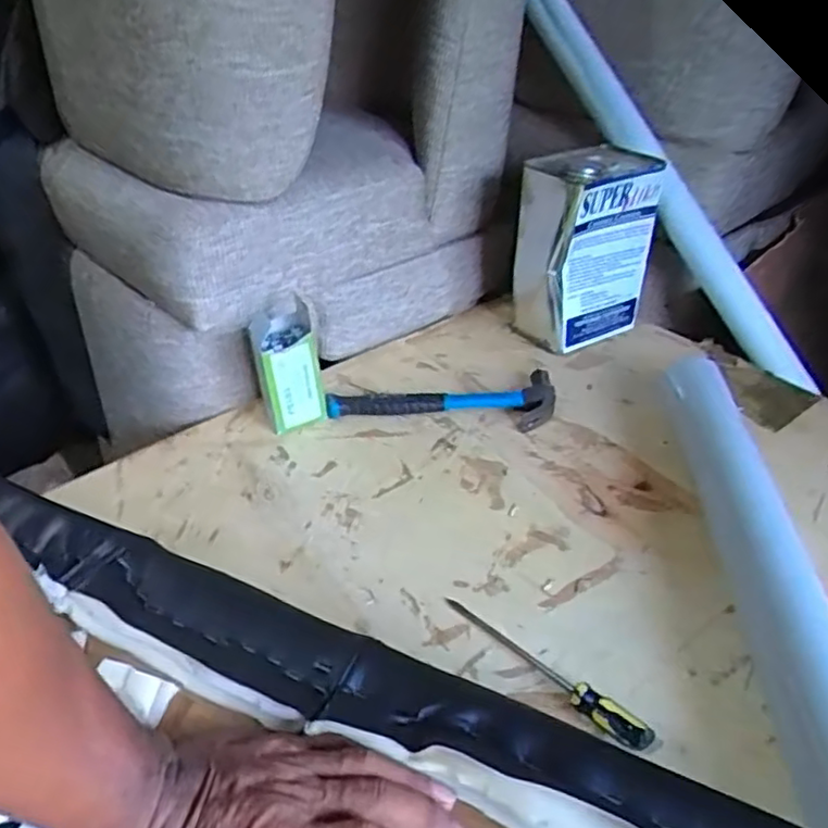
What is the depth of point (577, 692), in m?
0.528
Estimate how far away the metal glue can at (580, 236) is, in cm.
90.4
